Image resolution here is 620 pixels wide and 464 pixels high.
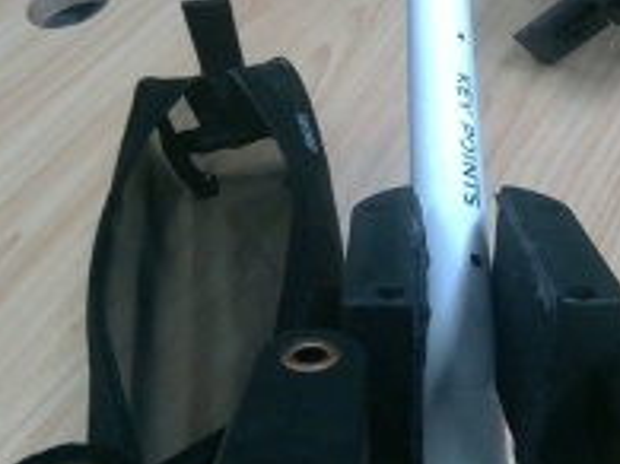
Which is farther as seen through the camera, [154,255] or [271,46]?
[271,46]

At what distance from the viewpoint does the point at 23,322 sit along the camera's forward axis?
29.4 cm

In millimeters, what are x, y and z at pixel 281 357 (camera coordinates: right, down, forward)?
(-3, 13, 74)

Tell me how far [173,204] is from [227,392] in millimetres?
97

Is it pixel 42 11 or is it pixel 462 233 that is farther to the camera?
pixel 42 11

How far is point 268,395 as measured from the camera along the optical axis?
69mm

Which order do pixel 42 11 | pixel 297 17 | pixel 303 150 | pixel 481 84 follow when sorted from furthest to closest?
pixel 42 11 > pixel 297 17 > pixel 481 84 > pixel 303 150

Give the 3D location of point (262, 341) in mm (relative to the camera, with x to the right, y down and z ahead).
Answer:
(-18, 42, 269)

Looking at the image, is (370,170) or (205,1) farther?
(370,170)

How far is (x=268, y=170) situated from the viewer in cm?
32.1

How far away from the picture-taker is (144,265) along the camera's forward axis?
300 mm

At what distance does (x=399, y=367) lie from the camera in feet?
0.256

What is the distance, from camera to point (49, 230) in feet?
1.054

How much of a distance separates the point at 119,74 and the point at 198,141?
10.8 cm

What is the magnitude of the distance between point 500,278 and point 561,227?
0.011 meters

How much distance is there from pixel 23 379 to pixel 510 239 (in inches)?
9.29

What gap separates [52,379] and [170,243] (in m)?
0.071

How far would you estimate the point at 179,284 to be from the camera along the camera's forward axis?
0.959ft

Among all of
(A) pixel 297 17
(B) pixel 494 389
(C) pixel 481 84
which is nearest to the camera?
(B) pixel 494 389

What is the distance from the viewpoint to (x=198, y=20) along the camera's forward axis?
0.268m

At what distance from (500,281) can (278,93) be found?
0.169 meters

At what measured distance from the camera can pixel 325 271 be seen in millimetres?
202

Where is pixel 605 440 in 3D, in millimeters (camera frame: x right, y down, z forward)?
(34, 24, 77)
